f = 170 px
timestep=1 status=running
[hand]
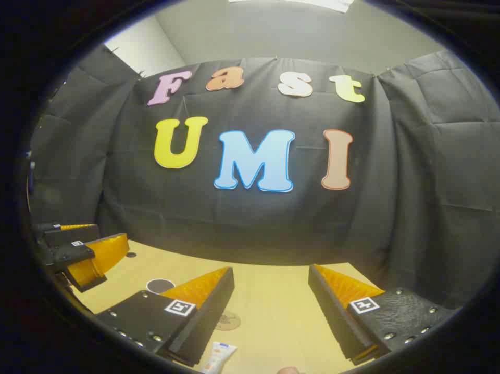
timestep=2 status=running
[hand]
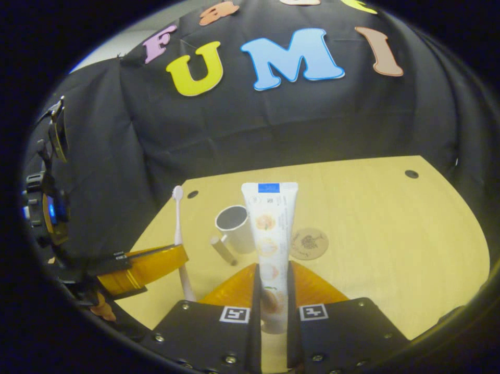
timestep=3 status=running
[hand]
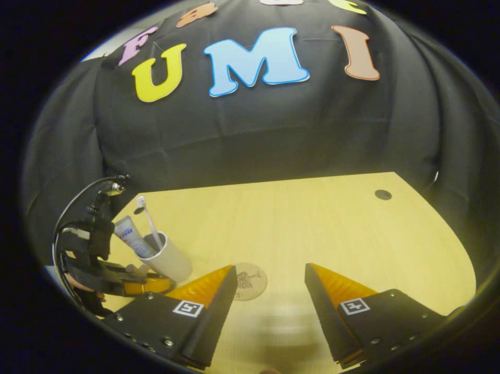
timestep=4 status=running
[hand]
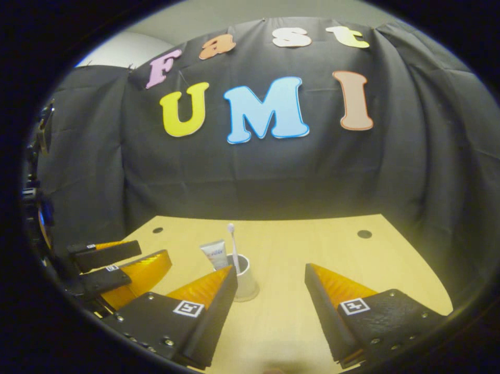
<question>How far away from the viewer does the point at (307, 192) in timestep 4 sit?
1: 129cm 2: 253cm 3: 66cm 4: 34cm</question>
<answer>3</answer>
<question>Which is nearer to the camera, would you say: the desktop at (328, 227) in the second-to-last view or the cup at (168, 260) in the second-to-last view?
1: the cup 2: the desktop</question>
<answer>1</answer>
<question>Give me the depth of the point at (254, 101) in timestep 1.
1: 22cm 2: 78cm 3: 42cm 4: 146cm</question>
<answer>2</answer>
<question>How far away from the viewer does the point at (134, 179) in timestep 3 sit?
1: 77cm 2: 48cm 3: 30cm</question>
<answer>1</answer>
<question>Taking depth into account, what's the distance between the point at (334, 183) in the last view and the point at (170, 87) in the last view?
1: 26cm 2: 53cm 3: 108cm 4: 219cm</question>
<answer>3</answer>
